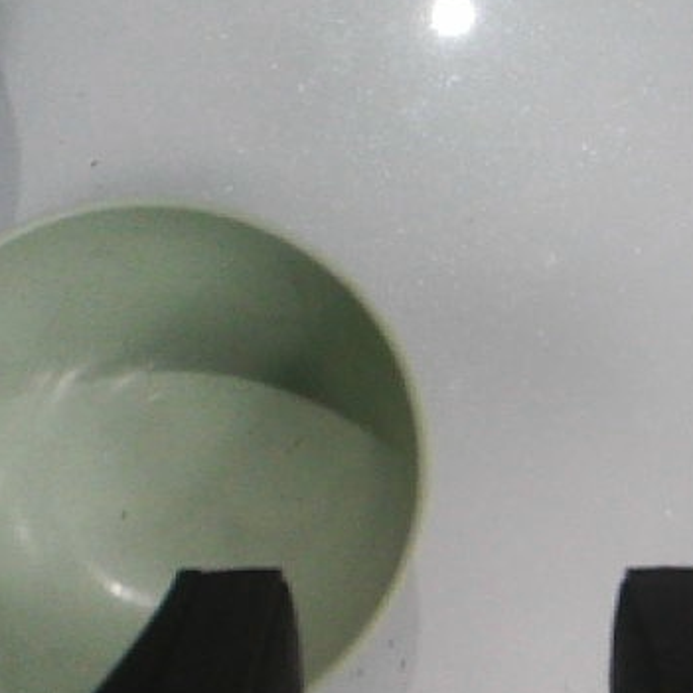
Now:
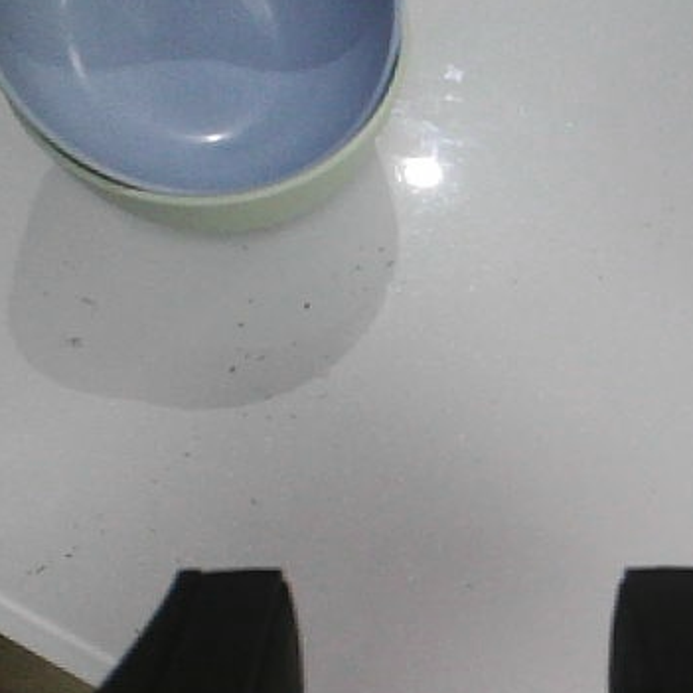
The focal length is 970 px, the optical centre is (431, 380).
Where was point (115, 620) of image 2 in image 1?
out of view
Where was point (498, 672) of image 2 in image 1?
out of view
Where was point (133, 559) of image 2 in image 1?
out of view
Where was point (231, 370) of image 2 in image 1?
out of view
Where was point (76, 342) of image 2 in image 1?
out of view
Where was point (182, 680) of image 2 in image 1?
on the gripper
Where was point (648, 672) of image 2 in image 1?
on the gripper
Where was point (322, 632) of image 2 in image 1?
out of view
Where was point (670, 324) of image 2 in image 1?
out of view
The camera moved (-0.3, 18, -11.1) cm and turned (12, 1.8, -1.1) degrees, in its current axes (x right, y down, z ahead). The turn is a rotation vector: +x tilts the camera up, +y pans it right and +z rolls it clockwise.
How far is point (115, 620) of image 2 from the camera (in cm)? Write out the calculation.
Match in image 1: out of view, so can't triangulate
Estimated depth ~ 31.2 cm
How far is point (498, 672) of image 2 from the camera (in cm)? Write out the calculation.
Match in image 1: out of view, so can't triangulate
Estimated depth ~ 31.2 cm
